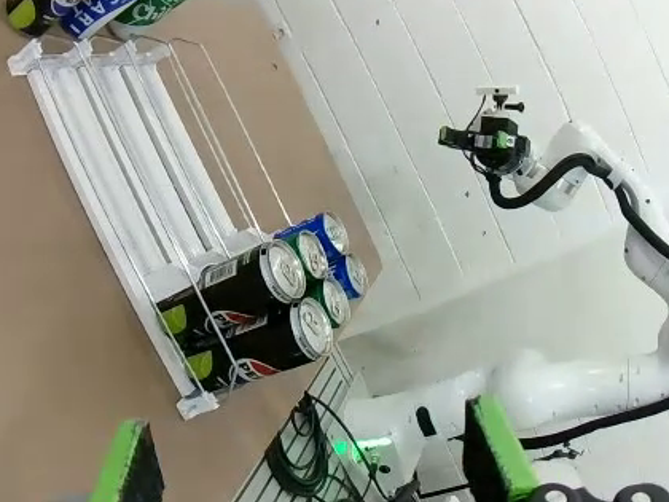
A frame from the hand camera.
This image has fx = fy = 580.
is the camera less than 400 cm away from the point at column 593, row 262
Yes
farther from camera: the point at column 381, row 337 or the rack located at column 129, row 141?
The point at column 381, row 337 is the more distant one.
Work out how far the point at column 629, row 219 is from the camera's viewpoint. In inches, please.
Roughly 35.9 in.
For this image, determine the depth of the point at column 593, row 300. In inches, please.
About 77.4 in.
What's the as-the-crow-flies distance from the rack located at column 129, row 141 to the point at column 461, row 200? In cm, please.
About 160.8 cm apart.
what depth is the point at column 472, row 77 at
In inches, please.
Close to 76.0 in.
